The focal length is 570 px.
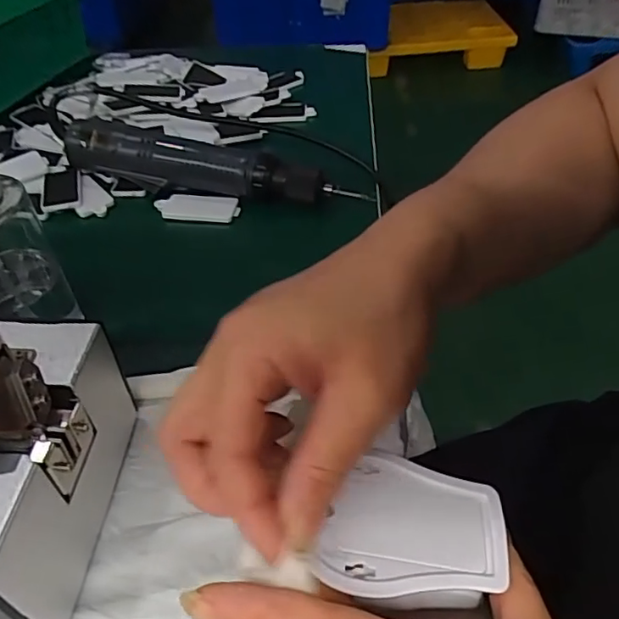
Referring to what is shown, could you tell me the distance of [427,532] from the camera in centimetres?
23.2

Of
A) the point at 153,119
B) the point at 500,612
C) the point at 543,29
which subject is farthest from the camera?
the point at 543,29

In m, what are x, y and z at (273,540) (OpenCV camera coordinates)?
(-0.012, 0.080, 0.194)

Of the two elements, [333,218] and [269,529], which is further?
[333,218]

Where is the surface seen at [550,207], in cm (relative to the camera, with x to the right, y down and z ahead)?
(12.3, -5.2, 28.7)

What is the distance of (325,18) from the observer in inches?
81.14

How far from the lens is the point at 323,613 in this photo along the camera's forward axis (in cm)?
18.4

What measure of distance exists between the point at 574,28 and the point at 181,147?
2.150 metres

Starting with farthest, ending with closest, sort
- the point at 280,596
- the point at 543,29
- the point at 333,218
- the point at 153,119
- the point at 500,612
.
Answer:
the point at 543,29 → the point at 153,119 → the point at 333,218 → the point at 500,612 → the point at 280,596

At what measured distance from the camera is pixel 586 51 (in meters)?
2.069

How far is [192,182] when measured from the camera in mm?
480

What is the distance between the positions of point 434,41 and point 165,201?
2059 millimetres

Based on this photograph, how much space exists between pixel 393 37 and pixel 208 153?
7.479ft

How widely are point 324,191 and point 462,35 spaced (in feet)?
6.852

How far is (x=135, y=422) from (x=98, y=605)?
0.321ft

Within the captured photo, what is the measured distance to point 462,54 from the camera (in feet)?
7.301

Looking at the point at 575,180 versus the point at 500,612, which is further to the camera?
the point at 575,180

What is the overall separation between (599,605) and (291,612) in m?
0.188

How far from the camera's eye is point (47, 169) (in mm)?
516

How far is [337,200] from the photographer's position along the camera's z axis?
463 mm

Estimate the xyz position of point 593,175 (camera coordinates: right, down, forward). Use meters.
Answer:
(0.147, -0.070, 0.293)

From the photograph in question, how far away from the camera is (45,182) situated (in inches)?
20.07
